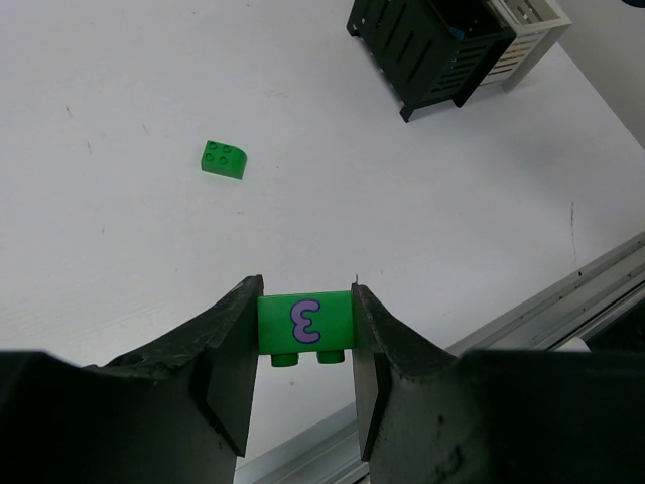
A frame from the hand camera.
[request] Tell me the distance between the spot at pixel (538, 212) and the spot at pixel (338, 112). Report lengths in meters.
[reply] Around 0.313 m.
[request] Estimate the real-world distance between the spot at pixel (480, 456) and the spot at pixel (247, 232). Report lengths in meters.
[reply] Around 0.426 m.
[request] What distance separates the spot at pixel (338, 112) from the camera (meters)?
[reply] Around 0.537 m.
